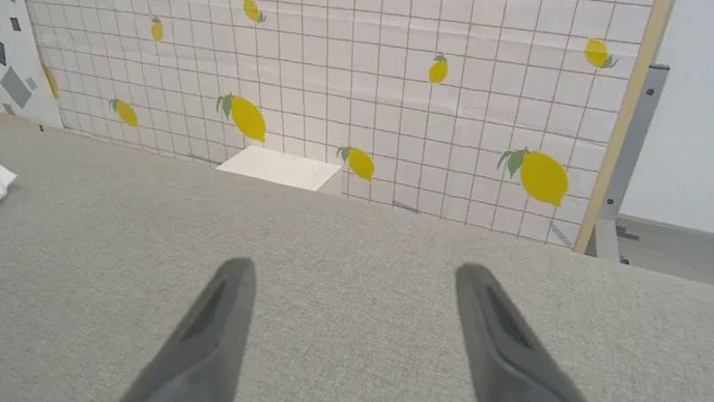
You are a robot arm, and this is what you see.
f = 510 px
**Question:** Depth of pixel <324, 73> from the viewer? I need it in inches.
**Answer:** 37.5in.

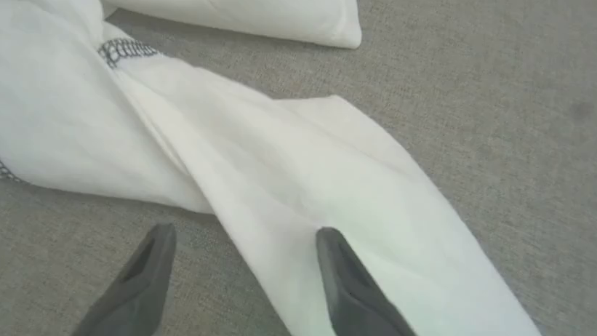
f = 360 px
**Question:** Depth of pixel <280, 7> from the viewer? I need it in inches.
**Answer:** 6.7in.

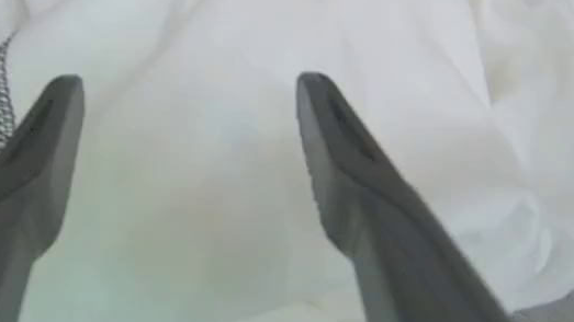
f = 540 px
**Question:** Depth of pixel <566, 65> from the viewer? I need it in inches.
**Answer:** 7.1in.

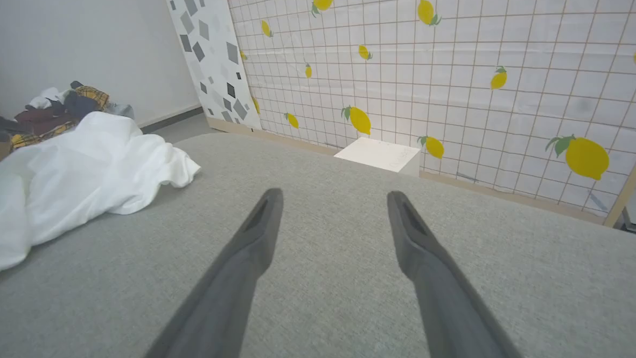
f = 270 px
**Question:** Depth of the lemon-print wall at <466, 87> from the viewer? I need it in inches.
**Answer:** 25.0in.

